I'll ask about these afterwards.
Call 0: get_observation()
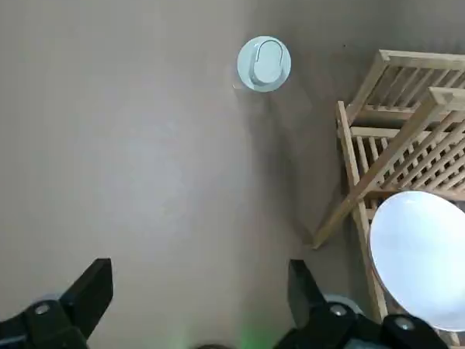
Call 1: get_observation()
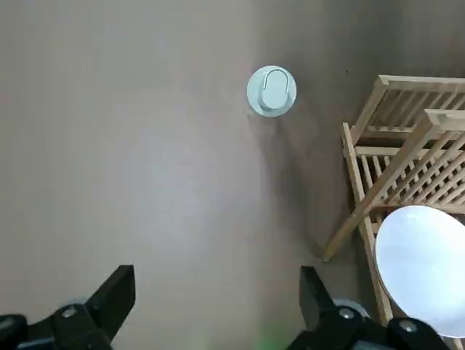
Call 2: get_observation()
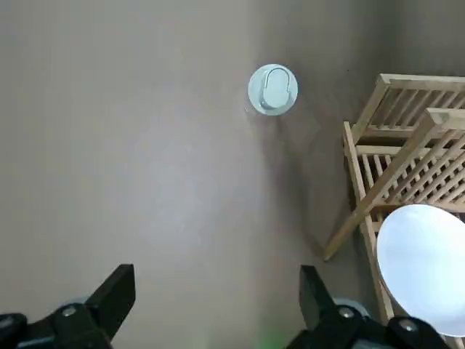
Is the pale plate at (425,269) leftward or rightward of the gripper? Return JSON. {"answer": "right"}
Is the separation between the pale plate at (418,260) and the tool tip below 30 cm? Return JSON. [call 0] {"answer": false}
